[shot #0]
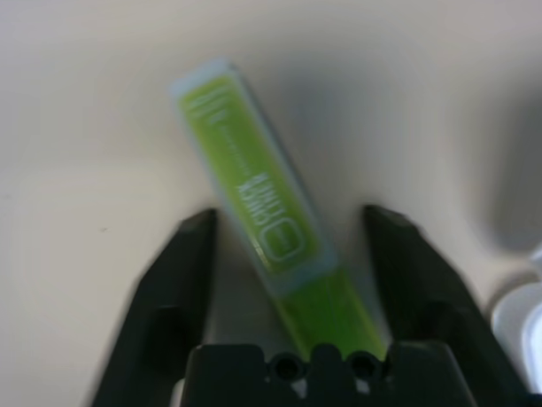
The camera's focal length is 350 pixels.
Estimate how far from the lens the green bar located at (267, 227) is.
112 mm.
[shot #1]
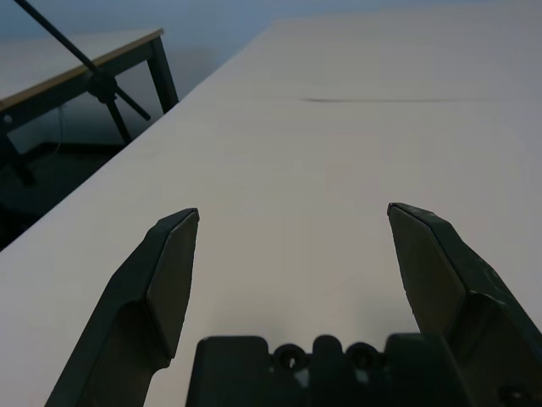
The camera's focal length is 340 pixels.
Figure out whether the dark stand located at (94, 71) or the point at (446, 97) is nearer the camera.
The point at (446, 97).
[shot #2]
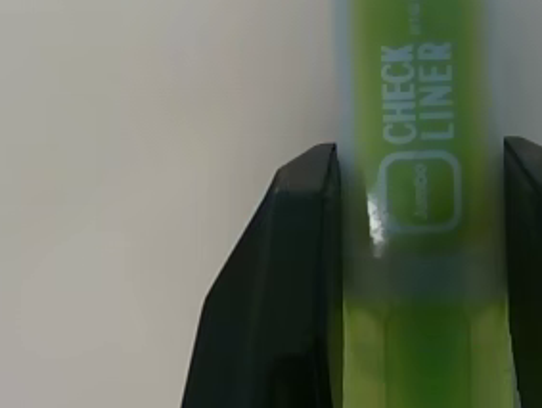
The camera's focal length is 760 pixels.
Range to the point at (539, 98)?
170 mm.
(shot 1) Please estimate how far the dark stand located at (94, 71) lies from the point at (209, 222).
588 mm.
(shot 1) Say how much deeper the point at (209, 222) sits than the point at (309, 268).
48 mm.
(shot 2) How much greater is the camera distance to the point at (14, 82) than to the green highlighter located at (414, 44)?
111 mm.
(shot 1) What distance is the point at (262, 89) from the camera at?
496 mm.
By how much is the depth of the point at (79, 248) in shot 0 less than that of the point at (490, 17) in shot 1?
527 mm.
